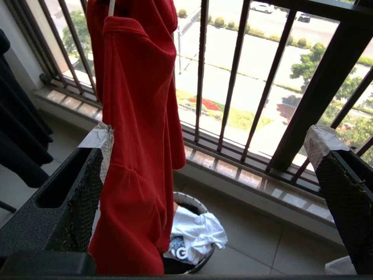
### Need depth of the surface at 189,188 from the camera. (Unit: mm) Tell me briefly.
Approximately 1508 mm.

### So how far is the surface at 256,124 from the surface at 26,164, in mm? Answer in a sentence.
It comes to 862 mm.

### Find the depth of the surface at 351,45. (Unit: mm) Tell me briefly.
Roughly 660 mm.

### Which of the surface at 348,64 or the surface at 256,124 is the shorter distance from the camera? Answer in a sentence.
Pretty sure it's the surface at 348,64.

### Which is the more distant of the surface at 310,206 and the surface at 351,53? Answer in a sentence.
The more distant is the surface at 310,206.

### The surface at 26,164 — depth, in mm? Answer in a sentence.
The depth is 833 mm.

